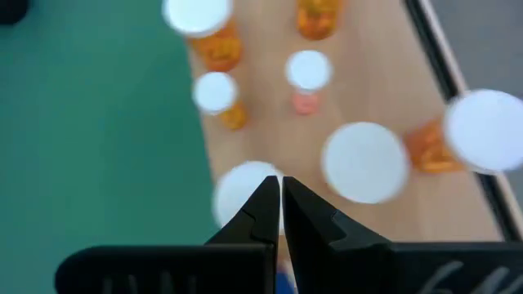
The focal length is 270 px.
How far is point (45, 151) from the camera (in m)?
0.417
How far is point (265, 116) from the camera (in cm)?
22.7
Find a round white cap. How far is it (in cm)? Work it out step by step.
Location: (309, 68)
Edge pixels: (286, 71), (332, 71)
Apparent span = 332 − 286 = 46 px
Physical span ≈ 2.8 cm
Depth = focal length × physical span / apparent span = 270 × 2.8 / 46 = 16.4 cm
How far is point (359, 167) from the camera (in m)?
0.145
